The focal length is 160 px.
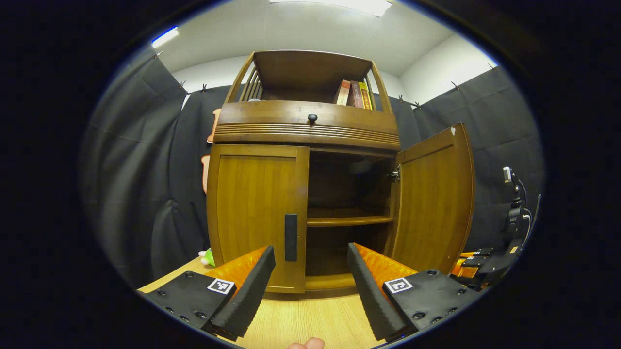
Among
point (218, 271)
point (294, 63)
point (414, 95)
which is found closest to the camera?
point (218, 271)

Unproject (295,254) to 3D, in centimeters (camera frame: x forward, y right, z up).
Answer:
(34.9, -3.6, -22.4)

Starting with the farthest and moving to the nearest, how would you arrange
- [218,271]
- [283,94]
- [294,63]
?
[283,94], [294,63], [218,271]

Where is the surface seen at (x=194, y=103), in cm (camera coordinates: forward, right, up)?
(87.5, -94.2, 68.9)

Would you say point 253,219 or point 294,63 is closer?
point 253,219

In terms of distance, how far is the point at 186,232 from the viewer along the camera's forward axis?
30.16 inches

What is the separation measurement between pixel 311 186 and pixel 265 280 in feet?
2.114

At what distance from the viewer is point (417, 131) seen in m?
1.056

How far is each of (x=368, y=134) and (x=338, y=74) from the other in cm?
55.2

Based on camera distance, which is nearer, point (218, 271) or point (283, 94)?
point (218, 271)

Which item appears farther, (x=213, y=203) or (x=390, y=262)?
(x=213, y=203)

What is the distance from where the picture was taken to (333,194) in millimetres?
751

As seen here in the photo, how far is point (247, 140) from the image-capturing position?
1.275ft

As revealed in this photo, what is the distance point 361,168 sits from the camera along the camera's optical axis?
0.723m

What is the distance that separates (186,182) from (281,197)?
89.6 cm

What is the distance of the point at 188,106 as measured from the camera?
84.7 centimetres

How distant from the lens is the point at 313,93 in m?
0.834

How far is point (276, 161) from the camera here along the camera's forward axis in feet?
1.299

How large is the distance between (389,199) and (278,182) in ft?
1.140

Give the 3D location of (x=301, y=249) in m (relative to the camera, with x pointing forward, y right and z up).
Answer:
(0.379, -0.022, -0.224)

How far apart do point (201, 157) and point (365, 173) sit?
40.03 inches

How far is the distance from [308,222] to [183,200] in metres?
0.951

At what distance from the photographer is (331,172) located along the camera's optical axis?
2.441 ft
